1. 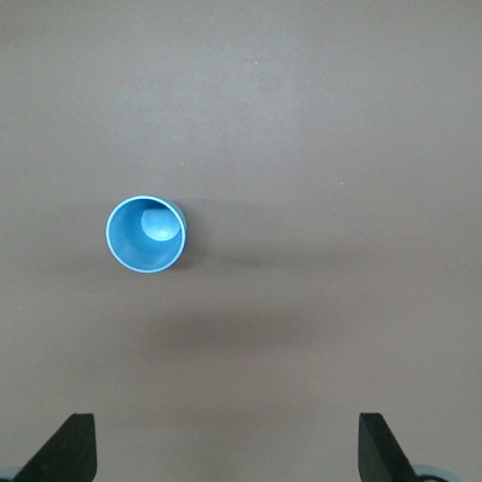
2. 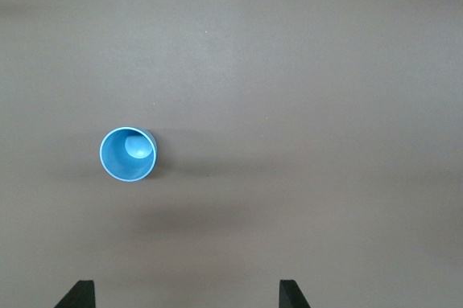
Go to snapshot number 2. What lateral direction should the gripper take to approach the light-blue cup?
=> Left.
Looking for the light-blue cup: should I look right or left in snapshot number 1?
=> Left.
